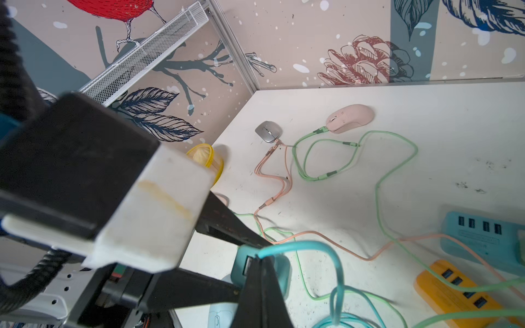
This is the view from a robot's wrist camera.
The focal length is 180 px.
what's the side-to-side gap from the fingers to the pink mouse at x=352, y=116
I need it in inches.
8.6 inches to the right
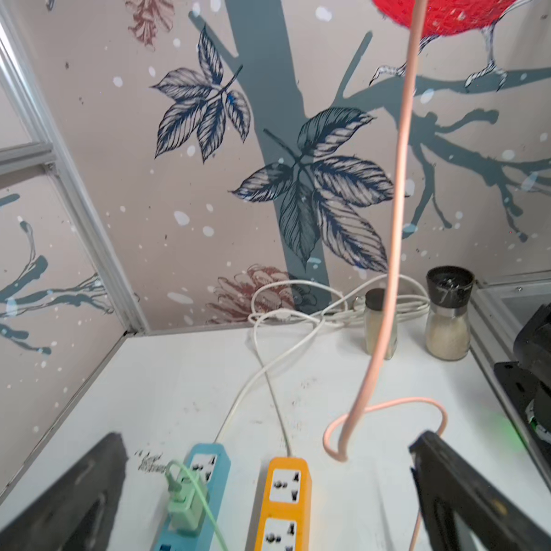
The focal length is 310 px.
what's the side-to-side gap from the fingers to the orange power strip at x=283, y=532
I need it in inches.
0.6 inches to the right
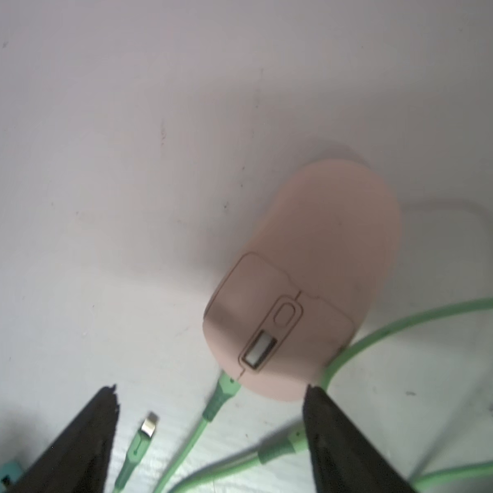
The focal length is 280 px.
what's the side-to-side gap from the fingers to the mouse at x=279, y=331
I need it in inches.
1.0 inches to the right
